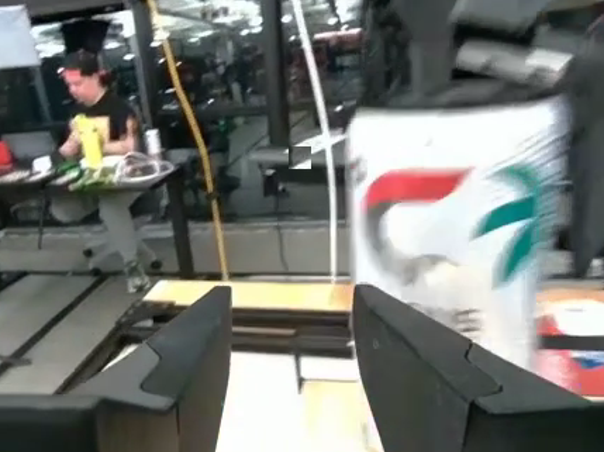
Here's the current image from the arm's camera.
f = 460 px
Question: Compute the depth of the tall white can at [458, 168] in camera coordinates. Report lengths in centimeters. Digits only.
Answer: 11.6

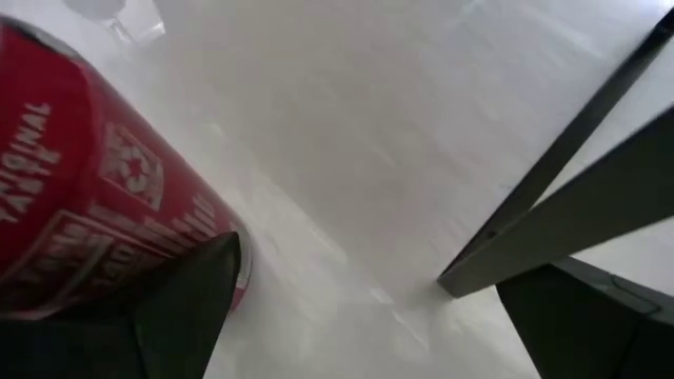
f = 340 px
Question: Compute the depth of the red Coca-Cola can in camera coordinates. Report lengths in centimeters. Digits only.
Answer: 6.5

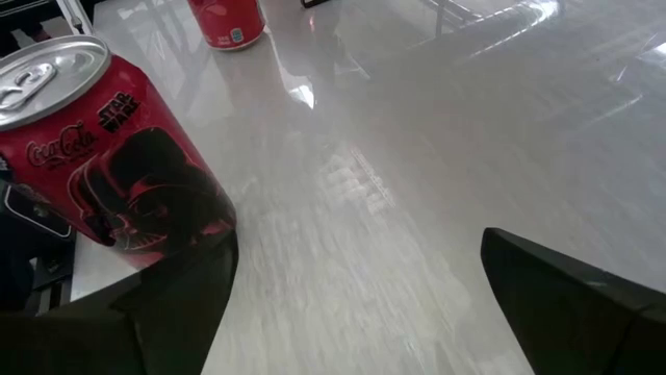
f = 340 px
Question: Compute the depth of the can lid in camera coordinates. Report lengths in centimeters. Digits only.
Answer: 11.9

